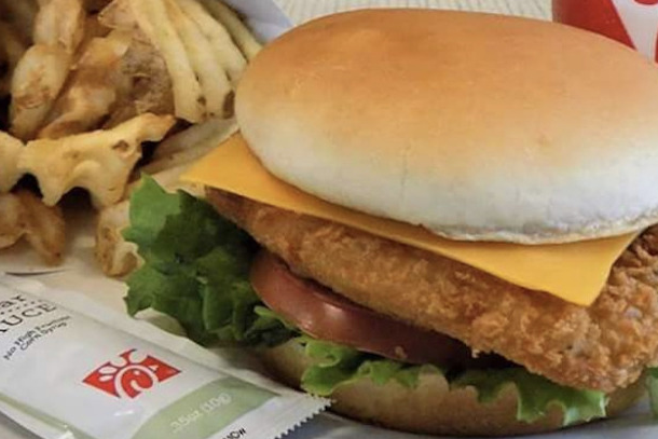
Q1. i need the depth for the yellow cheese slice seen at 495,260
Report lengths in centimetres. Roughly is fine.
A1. 41 cm.

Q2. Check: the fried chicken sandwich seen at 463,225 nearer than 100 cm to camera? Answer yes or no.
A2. Yes.

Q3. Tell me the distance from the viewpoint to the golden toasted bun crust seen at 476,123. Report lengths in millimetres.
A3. 414 mm.

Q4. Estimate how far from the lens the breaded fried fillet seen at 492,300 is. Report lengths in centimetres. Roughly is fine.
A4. 41 cm.

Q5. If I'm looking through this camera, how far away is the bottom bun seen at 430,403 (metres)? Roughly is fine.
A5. 0.44 m.

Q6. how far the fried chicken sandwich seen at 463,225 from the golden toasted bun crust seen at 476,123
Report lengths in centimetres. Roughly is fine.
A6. 2 cm.

